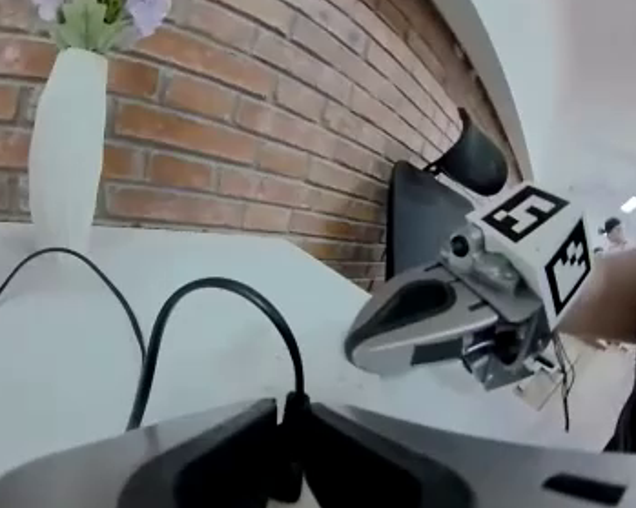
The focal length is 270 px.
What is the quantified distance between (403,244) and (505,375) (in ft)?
1.54

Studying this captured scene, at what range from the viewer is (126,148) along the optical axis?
1.070 ft

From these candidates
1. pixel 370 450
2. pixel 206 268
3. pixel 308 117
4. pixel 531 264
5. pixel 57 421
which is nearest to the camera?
pixel 370 450

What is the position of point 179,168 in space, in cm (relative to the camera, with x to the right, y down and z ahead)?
(-21.5, -13.7, 39.1)

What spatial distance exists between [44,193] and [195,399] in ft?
0.78

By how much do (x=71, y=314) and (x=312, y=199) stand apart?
1.657 feet

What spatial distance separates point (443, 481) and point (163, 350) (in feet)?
0.67

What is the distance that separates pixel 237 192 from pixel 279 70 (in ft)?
0.76

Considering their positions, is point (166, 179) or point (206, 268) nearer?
point (206, 268)

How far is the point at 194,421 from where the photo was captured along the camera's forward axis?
0.07 metres

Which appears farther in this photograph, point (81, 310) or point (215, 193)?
point (215, 193)

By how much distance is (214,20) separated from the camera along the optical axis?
326 millimetres

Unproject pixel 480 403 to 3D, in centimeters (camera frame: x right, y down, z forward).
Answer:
(16.9, 15.0, 24.2)

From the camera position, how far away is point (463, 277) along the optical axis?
205mm

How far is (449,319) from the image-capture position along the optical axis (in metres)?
0.18

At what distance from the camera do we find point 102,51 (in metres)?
0.18

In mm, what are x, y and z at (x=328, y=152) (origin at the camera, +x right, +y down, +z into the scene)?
(26, -222, 582)

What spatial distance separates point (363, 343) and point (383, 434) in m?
0.11

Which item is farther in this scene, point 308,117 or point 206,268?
point 308,117

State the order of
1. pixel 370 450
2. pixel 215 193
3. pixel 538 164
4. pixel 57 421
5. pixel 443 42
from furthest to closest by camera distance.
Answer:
pixel 538 164
pixel 443 42
pixel 215 193
pixel 57 421
pixel 370 450

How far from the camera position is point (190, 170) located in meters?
0.40

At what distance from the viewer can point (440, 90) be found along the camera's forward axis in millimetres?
764

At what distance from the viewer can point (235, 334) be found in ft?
0.78
